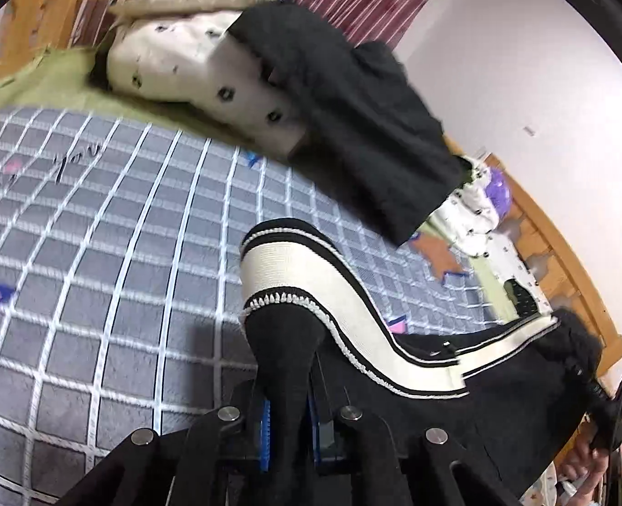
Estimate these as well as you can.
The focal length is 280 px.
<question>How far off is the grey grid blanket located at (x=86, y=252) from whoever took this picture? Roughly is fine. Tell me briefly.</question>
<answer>0.17 meters, roughly.</answer>
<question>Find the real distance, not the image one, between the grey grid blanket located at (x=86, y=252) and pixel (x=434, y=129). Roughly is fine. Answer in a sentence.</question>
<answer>I get 0.57 meters.</answer>
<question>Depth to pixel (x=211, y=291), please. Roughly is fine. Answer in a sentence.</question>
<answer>That's 0.22 meters.</answer>
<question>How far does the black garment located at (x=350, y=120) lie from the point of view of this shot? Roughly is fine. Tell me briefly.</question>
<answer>0.39 meters from the camera.</answer>
